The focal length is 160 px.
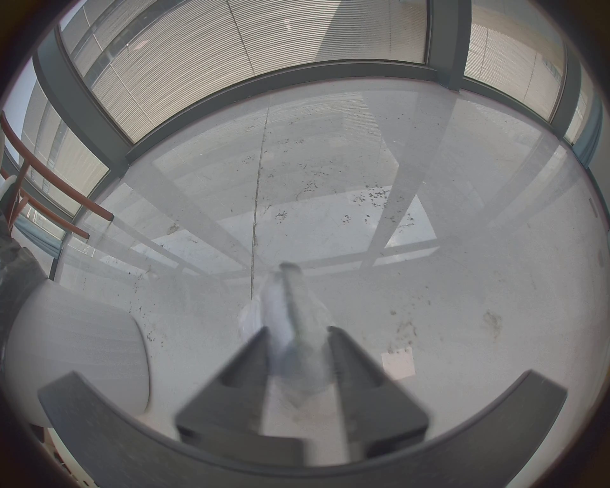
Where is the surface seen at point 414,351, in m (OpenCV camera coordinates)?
(0.100, 0.098, 0.115)

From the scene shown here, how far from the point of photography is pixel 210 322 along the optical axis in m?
0.158

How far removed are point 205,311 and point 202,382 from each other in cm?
8.2

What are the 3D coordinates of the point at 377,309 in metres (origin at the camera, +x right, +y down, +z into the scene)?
(0.068, 0.061, 0.140)

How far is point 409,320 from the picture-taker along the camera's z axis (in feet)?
0.426

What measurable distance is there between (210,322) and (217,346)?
0.029 m

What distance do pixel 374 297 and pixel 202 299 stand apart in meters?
0.192

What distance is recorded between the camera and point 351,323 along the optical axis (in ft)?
0.453

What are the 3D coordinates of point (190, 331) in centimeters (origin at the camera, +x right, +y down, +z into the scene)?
(-13.6, 10.4, 15.7)

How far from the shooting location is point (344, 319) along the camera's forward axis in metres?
0.141

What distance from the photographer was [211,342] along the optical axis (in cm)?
14.8

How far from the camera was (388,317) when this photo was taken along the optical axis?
13.5 centimetres

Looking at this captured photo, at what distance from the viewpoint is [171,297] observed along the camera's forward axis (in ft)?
0.596

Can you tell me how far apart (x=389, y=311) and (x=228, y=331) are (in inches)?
6.39

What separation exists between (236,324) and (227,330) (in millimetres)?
14

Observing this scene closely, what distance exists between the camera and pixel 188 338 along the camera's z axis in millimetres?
154

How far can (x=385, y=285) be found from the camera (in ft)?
0.489

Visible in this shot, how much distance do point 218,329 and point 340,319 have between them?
129 millimetres
